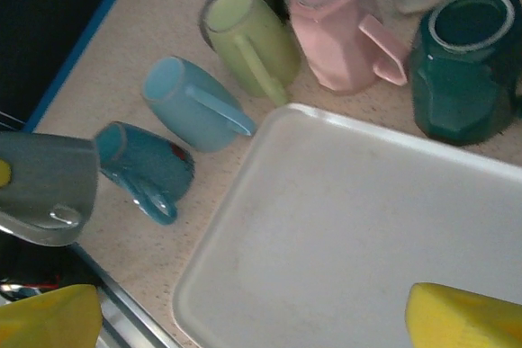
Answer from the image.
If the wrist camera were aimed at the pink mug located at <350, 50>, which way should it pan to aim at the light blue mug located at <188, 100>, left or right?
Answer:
Left.
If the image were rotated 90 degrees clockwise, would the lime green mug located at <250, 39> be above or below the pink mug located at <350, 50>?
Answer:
Above.
